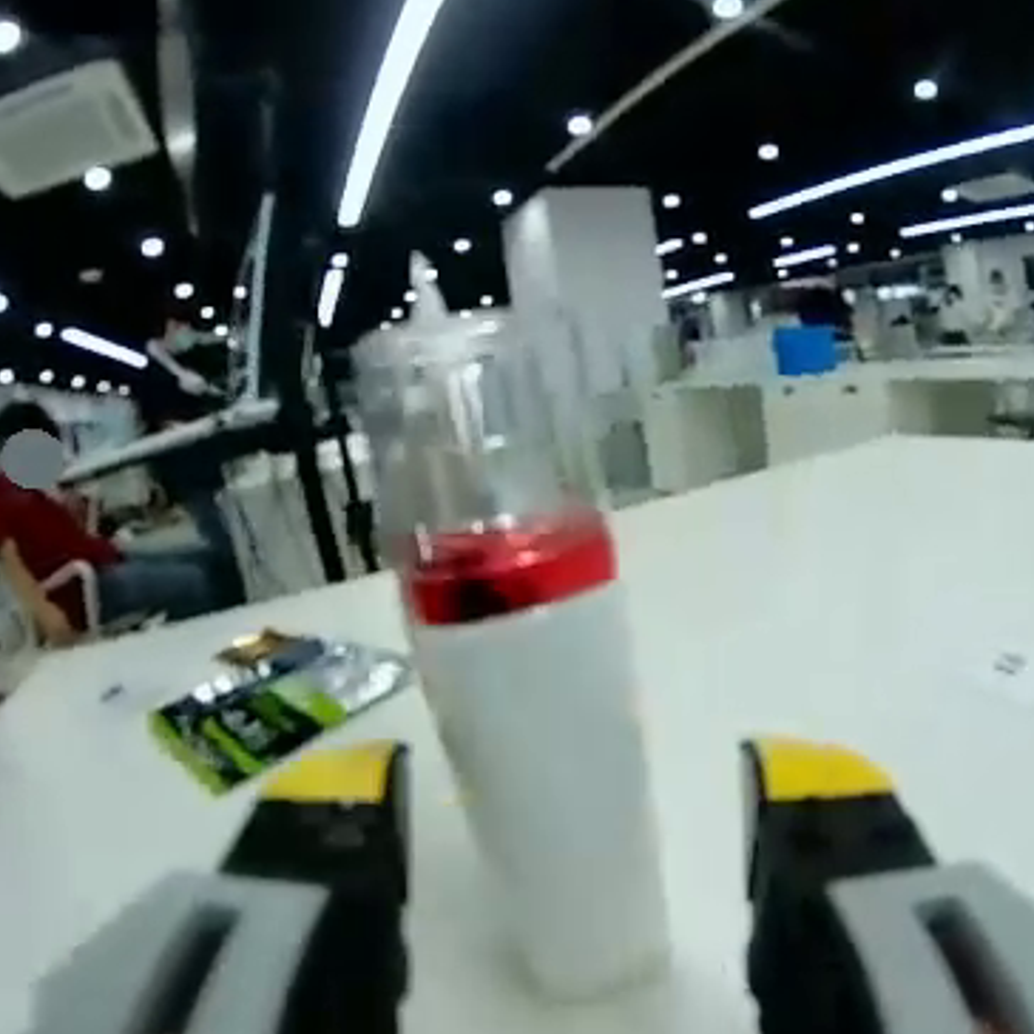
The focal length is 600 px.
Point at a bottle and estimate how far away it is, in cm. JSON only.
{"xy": [495, 532], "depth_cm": 8.8}
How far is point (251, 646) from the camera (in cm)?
39.7
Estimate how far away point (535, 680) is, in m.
0.091
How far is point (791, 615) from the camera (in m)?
0.333
